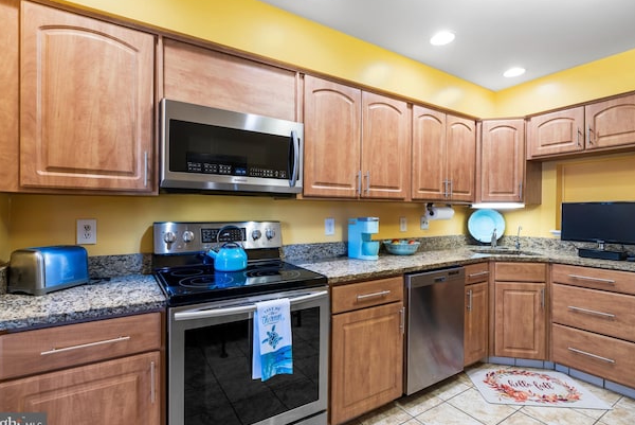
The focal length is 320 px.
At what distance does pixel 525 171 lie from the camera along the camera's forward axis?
9.35 ft

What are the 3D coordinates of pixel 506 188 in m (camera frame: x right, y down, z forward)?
(1.70, -0.22, 2.87)

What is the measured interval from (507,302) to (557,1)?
6.73 ft

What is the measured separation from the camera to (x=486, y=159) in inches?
113

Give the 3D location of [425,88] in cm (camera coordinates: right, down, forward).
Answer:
(93, -107, 272)

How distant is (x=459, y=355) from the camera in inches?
89.7

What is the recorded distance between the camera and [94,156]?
137 centimetres

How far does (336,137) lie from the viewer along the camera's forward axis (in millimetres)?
2030

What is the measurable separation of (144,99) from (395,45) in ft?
6.04

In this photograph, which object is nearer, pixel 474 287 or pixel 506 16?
pixel 506 16

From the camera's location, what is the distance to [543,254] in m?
2.71

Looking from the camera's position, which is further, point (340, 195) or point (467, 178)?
point (467, 178)

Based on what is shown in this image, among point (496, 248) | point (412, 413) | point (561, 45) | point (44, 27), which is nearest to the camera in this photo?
point (44, 27)

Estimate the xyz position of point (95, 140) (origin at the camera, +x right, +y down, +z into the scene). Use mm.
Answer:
(-982, -319, 1375)

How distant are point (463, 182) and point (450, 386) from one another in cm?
161

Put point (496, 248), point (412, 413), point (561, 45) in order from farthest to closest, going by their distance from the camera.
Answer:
point (496, 248)
point (561, 45)
point (412, 413)

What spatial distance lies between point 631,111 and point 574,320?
5.17ft

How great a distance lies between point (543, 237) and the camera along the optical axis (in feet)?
9.85

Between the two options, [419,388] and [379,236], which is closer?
[419,388]

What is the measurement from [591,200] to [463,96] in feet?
4.66

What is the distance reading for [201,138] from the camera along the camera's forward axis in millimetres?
1547

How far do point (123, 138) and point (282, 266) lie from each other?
106 centimetres

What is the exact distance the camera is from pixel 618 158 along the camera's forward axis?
2606 mm
